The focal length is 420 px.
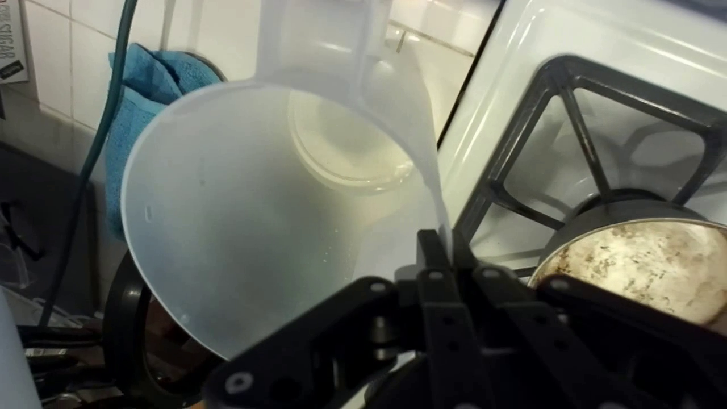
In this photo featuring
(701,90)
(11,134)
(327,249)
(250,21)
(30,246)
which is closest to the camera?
(327,249)

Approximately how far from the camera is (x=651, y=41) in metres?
0.28

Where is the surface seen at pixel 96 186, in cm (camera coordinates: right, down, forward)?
(-31.9, -2.6, 49.2)

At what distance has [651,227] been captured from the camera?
0.31 meters

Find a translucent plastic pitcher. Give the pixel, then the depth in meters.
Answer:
[245, 228], 0.232 meters

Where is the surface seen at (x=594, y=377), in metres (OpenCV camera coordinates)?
(0.042, 0.031, 0.077)

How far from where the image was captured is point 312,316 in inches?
4.22

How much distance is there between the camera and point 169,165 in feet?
0.59

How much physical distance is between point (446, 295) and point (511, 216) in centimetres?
28.9

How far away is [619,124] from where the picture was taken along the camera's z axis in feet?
1.10

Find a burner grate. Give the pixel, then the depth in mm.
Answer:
(630, 88), 298 mm

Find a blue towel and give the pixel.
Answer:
(140,122)

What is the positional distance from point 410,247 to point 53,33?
478 millimetres

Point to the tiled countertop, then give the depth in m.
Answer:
[51, 74], 0.470 m

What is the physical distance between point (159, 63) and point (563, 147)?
1.241ft

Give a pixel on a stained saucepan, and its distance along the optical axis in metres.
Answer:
(647,267), 0.321 metres

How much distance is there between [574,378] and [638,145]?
1.072 ft

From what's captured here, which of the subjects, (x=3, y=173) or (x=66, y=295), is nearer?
(x=3, y=173)

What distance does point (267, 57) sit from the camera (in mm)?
364

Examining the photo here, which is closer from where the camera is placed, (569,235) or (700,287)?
(569,235)

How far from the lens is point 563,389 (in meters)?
0.08

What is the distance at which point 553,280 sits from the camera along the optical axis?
0.12m
